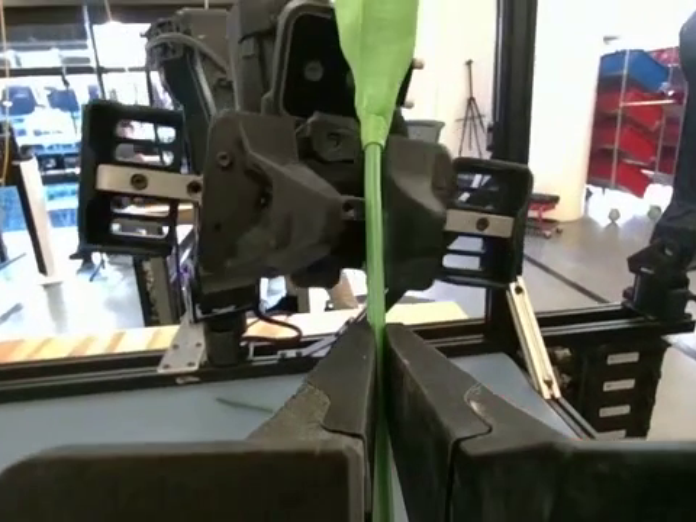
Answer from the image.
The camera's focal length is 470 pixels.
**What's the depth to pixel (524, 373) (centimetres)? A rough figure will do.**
57 centimetres

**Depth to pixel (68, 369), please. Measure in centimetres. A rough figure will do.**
59 centimetres

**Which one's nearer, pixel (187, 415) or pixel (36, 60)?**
pixel (187, 415)

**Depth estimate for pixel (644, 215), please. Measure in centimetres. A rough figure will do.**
440 centimetres

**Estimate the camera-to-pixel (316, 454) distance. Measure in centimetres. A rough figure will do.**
3 centimetres

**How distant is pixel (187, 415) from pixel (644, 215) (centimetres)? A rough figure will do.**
490 centimetres

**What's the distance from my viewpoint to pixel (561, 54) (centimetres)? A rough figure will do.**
411 centimetres

